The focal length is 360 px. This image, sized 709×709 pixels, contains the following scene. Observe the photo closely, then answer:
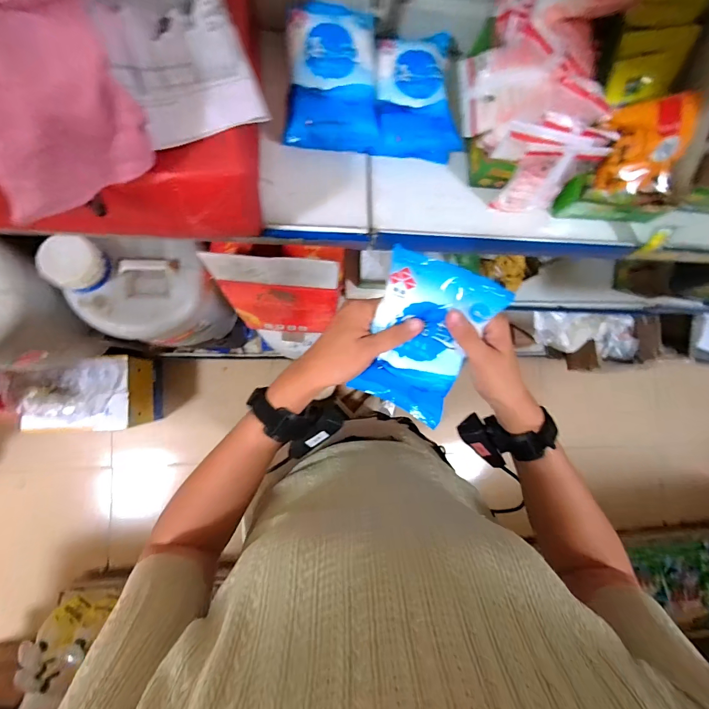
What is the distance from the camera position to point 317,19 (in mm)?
463

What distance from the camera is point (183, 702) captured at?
0.600 feet

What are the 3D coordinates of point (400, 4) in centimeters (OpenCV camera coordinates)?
(6.3, -46.8, 49.2)

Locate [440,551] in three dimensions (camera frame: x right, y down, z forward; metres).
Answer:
(0.065, 0.148, 0.264)

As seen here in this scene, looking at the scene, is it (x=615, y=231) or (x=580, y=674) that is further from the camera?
(x=615, y=231)

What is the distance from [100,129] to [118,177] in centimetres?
4.0

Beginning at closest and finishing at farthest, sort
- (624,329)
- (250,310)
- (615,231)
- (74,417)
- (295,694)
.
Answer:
1. (295,694)
2. (615,231)
3. (250,310)
4. (74,417)
5. (624,329)

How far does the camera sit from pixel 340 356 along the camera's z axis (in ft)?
1.141

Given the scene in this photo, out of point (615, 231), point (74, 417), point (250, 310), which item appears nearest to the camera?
point (615, 231)

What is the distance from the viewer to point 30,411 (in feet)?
3.454

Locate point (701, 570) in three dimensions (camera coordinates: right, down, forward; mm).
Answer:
(1555, 968, 1559)

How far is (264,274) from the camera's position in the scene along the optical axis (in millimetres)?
610

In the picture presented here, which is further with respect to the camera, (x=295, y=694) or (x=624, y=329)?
(x=624, y=329)

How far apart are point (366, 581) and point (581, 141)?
49.7 centimetres

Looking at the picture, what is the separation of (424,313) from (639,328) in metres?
1.358

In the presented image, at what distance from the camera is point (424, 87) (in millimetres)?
495

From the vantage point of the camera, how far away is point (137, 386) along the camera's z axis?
1.209 metres

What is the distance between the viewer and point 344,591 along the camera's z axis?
22.7cm

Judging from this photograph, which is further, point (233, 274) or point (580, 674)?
point (233, 274)

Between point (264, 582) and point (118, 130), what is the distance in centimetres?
36.3

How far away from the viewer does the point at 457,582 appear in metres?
0.243

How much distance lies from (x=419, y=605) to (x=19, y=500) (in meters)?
1.719

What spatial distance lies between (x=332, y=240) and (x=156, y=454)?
1318 millimetres
